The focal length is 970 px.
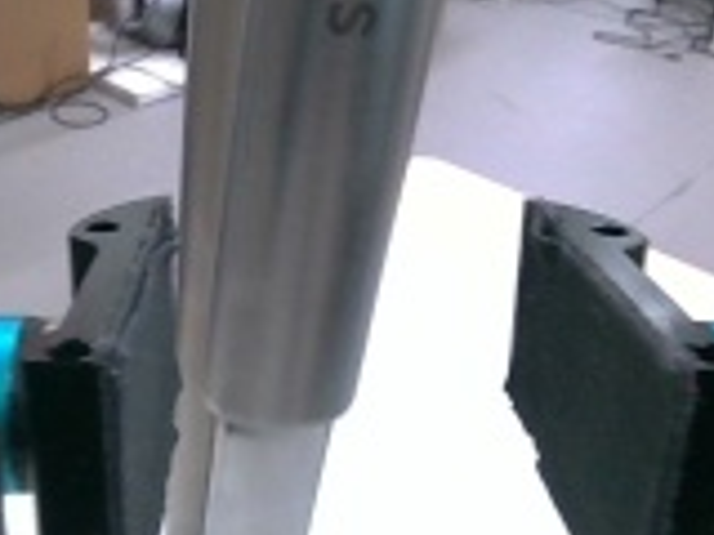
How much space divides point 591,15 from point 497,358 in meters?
3.356

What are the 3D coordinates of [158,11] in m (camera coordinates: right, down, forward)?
(-0.550, -0.708, 2.606)

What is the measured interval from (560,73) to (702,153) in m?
0.573

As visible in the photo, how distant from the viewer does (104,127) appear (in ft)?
7.540

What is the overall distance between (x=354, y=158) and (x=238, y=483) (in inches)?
2.15

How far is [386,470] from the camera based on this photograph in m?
0.520

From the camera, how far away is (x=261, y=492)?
0.463ft

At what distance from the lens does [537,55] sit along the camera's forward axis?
10.634ft

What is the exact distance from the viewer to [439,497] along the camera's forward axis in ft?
1.674

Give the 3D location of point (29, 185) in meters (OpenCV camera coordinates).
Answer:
(-0.701, -0.176, 2.000)

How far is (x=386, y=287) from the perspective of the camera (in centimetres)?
67.2

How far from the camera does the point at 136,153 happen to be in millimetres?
2200

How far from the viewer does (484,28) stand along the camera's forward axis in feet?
11.205

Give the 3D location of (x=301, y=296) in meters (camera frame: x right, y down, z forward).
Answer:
(-0.007, 0.004, 0.120)

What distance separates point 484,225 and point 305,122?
26.50 inches

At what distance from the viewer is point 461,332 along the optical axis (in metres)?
0.641
